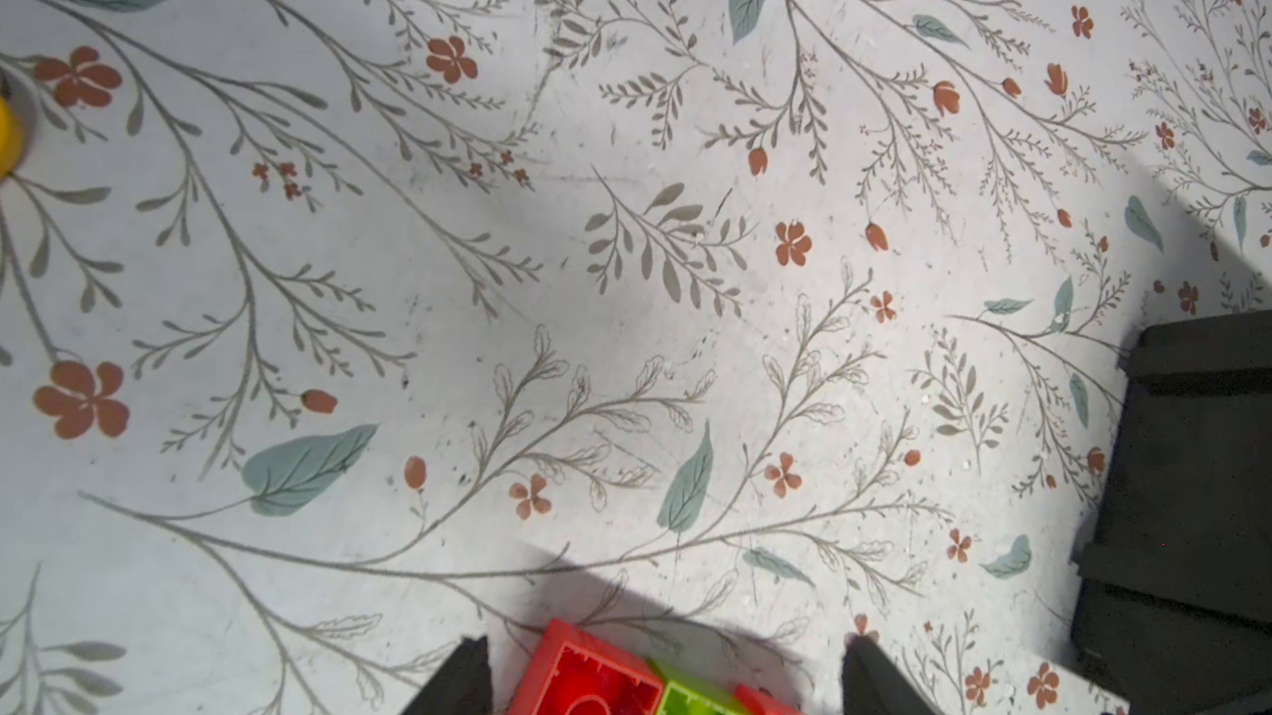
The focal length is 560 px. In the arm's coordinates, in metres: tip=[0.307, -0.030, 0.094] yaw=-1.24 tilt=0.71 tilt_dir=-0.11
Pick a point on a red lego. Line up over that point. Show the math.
Red lego: at (582, 710)
Where the gripper would land: (570, 571)
Offset right in the image: about 0.001 m
Offset up in the image: about -0.030 m
Image right, in the arm's axes = (cos(yaw), sin(yaw)) = (cos(-1.24), sin(-1.24)) = (0.325, -0.946)
Image up, in the arm's axes = (-sin(yaw), cos(yaw)) = (0.946, 0.325)
Move = offset right * image right + offset up * image up = 0.001 * (0.325, -0.946) + (-0.030) * (0.946, 0.325) = (-0.028, -0.011) m
New position = tip + move = (0.307, -0.030) + (-0.028, -0.011) = (0.279, -0.041) m
Length of the move = sqrt((-0.028)^2 + (-0.011)^2) = 0.030 m
Lined up before moving (within 0.02 m)? 0.030 >= 0.02, so no
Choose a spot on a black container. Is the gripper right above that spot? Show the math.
Black container: at (1270, 613)
Where the gripper would land: (570, 571)
Offset right in the image: about 0.205 m
Offset up in the image: about -0.013 m
Image right, in the arm's axes = (cos(yaw), sin(yaw)) = (cos(-1.24), sin(-1.24)) = (0.325, -0.946)
Image up, in the arm's axes = (-sin(yaw), cos(yaw)) = (0.946, 0.325)
Move = offset right * image right + offset up * image up = 0.205 * (0.325, -0.946) + (-0.013) * (0.946, 0.325) = (0.054, -0.198) m
New position = tip + move = (0.307, -0.030) + (0.054, -0.198) = (0.361, -0.228) m
Length of the move = sqrt(0.054^2 + (-0.198)^2) = 0.205 m
Lined up (within 0.02 m)? 0.205 >= 0.02, so no
